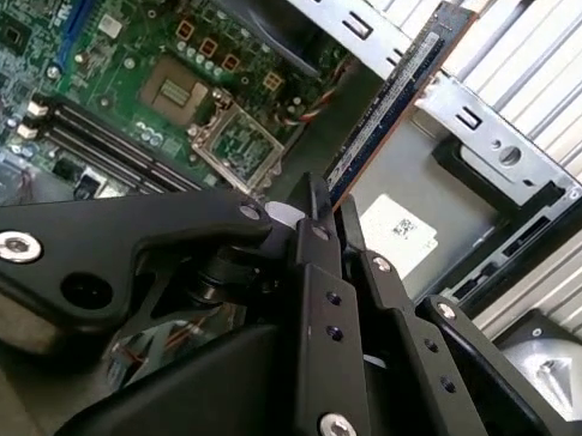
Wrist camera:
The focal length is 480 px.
Input: Find how much deeper pixel (x=546, y=193) is than pixel (x=384, y=66) in this image. Round it. Answer in a sentence.
Output: I'd say 0.03 meters.
Input: Find how much deeper pixel (x=185, y=128) is than pixel (x=441, y=117) in this image. Round it. Answer in a sentence.
Output: I'd say 0.17 meters.
Input: Find how much deeper pixel (x=551, y=53) is than pixel (x=255, y=419) in this image. Round it. Answer in a sentence.
Output: I'd say 0.27 meters.
Input: What is the distance between pixel (x=551, y=53) and pixel (x=255, y=419), measured point to point? Round it. Answer in a sentence.
Output: I get 0.36 meters.
Input: Measure how far pixel (x=546, y=193) and pixel (x=185, y=128) are from each other. Round it. Answer in a sentence.
Output: It comes to 0.25 meters.
Input: How far back from the lens is pixel (x=15, y=393)? Round it. Tell me briefly.
Output: About 0.06 meters.
Input: Roughly how far is pixel (x=441, y=117) from pixel (x=15, y=393) in the actual scene? Round it. Tell me briefly.
Output: About 0.18 meters.
